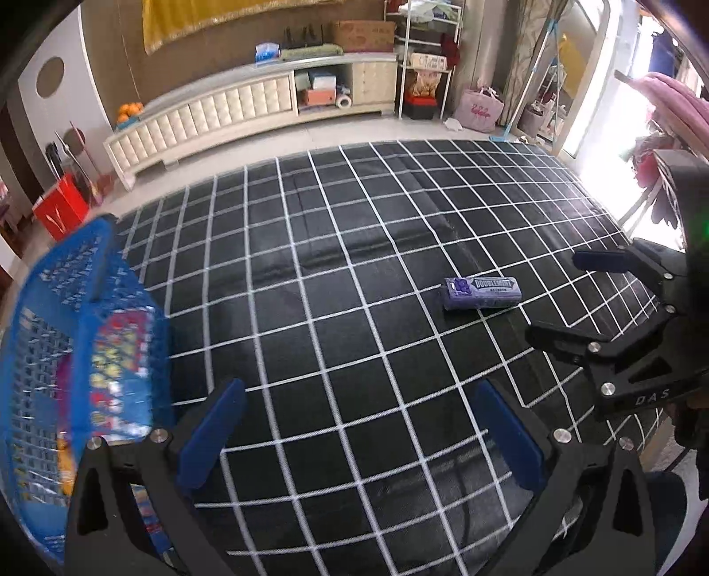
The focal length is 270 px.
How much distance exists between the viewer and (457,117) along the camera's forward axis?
137.4 centimetres

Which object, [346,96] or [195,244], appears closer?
[195,244]

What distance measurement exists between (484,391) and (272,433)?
0.16 meters

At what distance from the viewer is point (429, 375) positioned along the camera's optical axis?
0.21 meters

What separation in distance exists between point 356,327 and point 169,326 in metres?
0.19

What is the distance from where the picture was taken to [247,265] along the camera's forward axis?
0.885ft

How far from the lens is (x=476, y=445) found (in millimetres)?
181

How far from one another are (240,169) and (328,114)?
1.27m

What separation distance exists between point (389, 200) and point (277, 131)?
1383 mm

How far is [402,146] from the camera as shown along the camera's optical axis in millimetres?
399

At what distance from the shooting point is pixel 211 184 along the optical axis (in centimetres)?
35.2

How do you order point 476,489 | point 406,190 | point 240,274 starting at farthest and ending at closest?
point 406,190
point 240,274
point 476,489

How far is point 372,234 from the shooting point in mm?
292

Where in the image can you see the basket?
(58,283)

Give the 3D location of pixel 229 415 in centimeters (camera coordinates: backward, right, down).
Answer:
(-9.1, -5.1, 4.7)

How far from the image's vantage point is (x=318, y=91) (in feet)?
3.85

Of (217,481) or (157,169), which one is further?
(157,169)

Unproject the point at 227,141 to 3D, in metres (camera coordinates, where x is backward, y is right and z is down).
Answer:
(-1.267, -0.765, -0.910)
